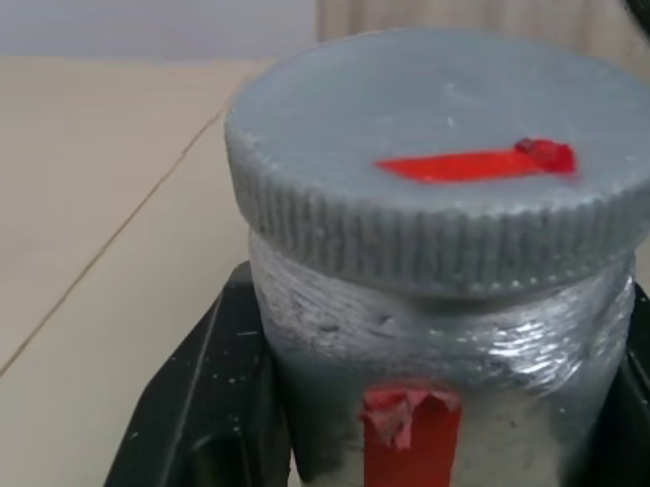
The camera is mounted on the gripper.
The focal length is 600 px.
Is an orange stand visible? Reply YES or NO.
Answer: NO
